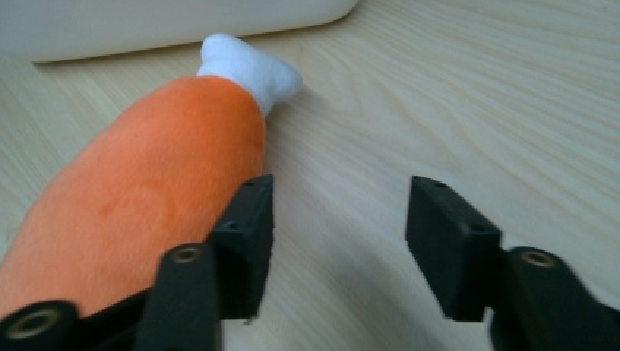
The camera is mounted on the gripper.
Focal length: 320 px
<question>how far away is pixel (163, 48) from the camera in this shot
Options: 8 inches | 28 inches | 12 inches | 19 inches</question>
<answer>8 inches</answer>
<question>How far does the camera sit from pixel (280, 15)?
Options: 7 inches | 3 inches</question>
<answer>7 inches</answer>
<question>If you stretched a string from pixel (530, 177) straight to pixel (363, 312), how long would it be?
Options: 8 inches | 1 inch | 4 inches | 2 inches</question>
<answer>4 inches</answer>
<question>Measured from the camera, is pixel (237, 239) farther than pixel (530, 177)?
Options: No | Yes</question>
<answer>No</answer>
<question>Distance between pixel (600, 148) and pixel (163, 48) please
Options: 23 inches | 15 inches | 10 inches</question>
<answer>10 inches</answer>
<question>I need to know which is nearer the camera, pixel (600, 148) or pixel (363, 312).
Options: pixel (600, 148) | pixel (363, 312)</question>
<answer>pixel (363, 312)</answer>
